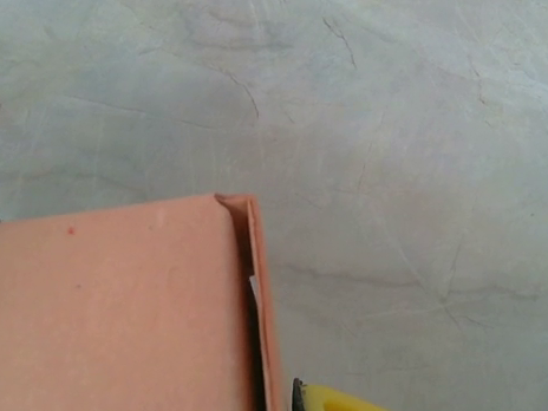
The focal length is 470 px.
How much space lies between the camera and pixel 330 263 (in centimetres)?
16.2

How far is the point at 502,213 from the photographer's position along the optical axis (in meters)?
0.163

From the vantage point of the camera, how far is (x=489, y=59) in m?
0.217

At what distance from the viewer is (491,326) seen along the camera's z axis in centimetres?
13.7

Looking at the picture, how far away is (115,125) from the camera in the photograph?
0.235 meters

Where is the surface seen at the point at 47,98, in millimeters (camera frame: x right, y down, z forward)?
(-127, -60, 263)

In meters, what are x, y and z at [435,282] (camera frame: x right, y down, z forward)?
(0.053, 0.025, 0.150)

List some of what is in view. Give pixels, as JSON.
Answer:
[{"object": "box", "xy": [77, 364]}]

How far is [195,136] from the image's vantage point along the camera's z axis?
0.219 meters

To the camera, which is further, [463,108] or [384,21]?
[384,21]

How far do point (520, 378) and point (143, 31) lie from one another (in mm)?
272

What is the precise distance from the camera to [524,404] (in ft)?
0.400

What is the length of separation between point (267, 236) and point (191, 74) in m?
0.120

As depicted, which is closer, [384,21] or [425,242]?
[425,242]

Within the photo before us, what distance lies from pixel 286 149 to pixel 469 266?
0.089 meters

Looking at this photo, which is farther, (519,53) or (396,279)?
(519,53)

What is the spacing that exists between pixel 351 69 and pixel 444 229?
0.339 ft

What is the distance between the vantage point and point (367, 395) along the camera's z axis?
13.1 cm
